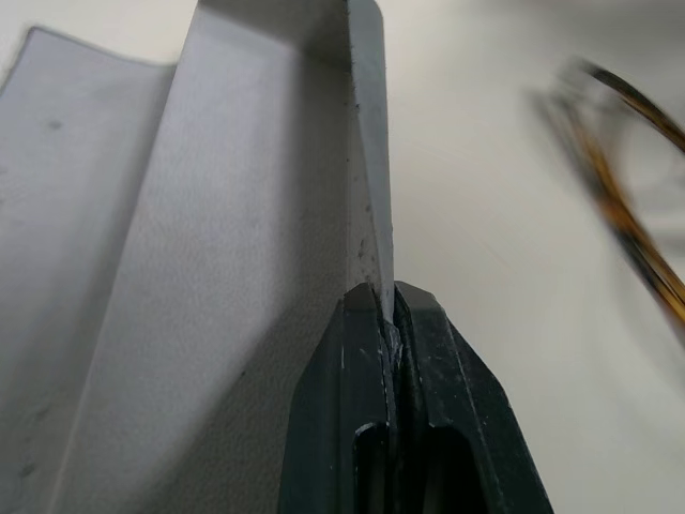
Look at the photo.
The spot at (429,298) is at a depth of 3 inches.
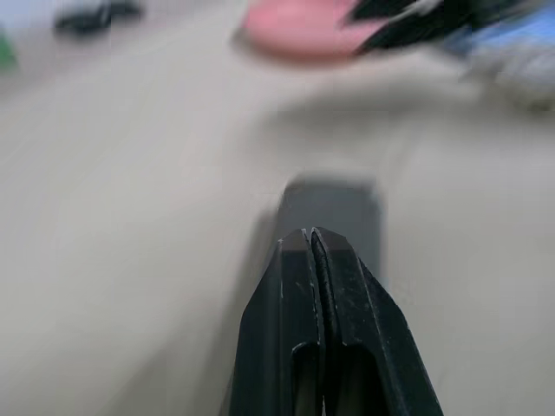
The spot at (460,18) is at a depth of 9 inches.
